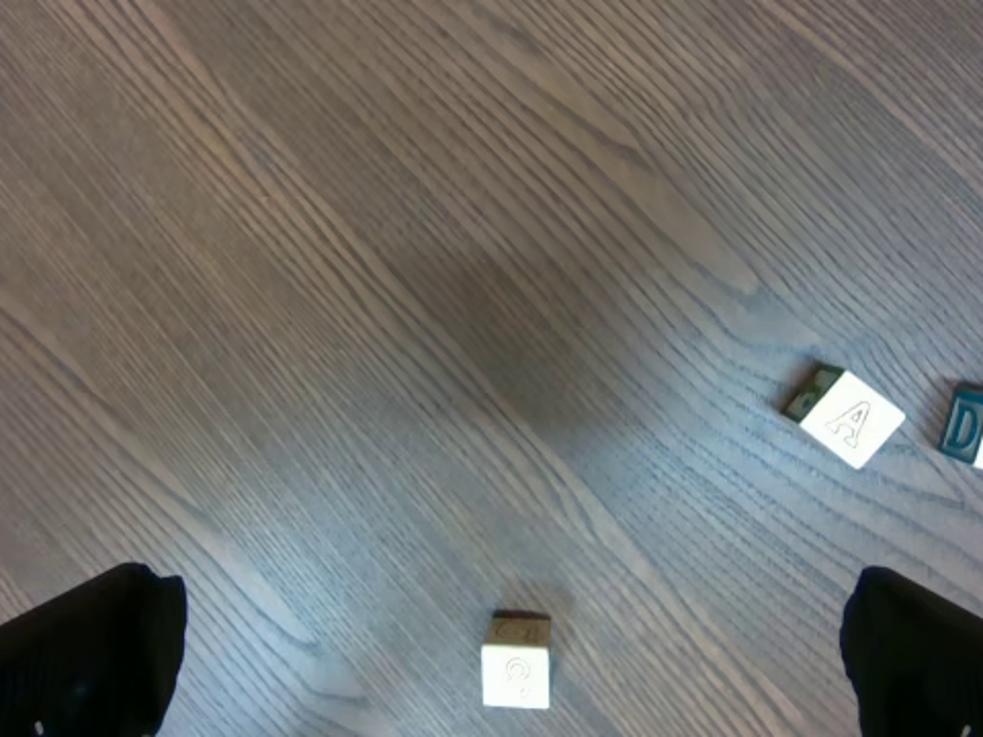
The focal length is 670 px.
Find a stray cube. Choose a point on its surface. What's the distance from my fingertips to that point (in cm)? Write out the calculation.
Where the fingertips would meet: at (481, 605), depth: about 9.5 cm
Stray cube: at (515, 652), depth: about 30.1 cm
Forward = object depth - fingertip depth = 30.1 - 9.5 = 20.6 cm
Right of the fingertips: about 1.3 cm
Down from the fingertips: about 9.4 cm
Straight-line distance = sqrt(forward^2 + right^2 + down^2) = sqrt(20.6^2 + 1.3^2 + 9.4^2) = 22.7 cm
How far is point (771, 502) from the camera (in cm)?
30.5
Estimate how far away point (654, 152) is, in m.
0.299
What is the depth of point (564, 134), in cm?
30.4
